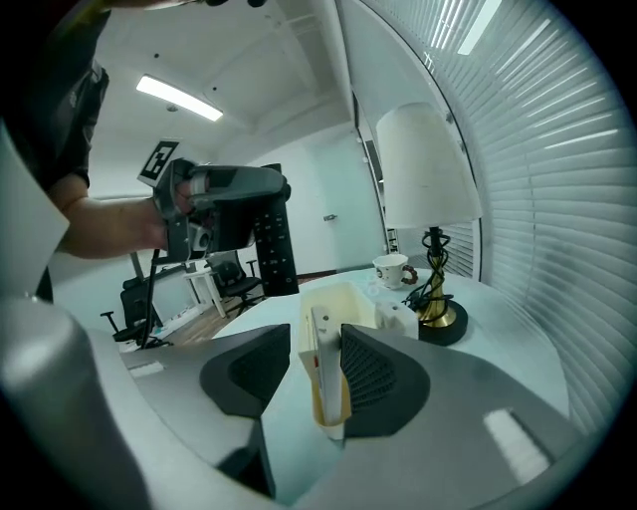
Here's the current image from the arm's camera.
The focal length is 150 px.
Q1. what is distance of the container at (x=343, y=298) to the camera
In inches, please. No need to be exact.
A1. Looks like 13 inches.

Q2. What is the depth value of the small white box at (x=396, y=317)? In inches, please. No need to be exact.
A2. The depth is 4 inches.

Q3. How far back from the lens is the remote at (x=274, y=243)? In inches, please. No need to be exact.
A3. Looks like 6 inches.

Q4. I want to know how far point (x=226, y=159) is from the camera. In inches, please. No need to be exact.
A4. It's about 107 inches away.

